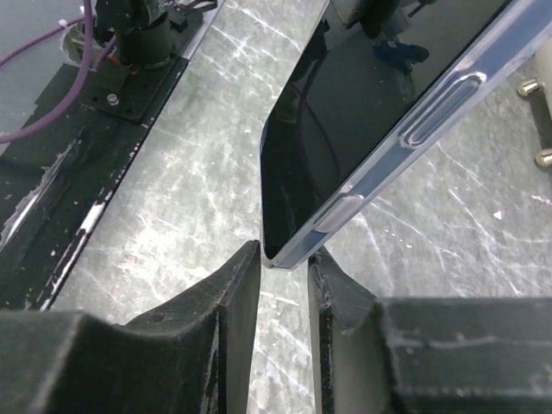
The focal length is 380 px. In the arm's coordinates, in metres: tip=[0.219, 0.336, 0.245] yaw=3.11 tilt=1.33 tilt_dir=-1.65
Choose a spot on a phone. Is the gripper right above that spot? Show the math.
Phone: at (395, 72)
Where the gripper would land: (284, 252)
Gap right in the picture ≈ 0.012 m
Gap up in the picture ≈ 0.014 m
Picture right, in the arm's axes = (cos(yaw), sin(yaw)) = (cos(3.11), sin(3.11)) = (-1.000, 0.032)
Picture up, in the arm's axes = (-sin(yaw), cos(yaw)) = (-0.032, -1.000)
Move = gap right · picture right + gap up · picture up = 0.012 · (-1.000, 0.032) + 0.014 · (-0.032, -1.000) = (-0.012, -0.014) m
New position = tip + move = (0.219, 0.336) + (-0.012, -0.014) = (0.207, 0.322) m
Length of the move = √((-0.012)² + (-0.014)²) = 0.018 m
Lined up (within 0.02 m)? 0.018 < 0.02, so yes
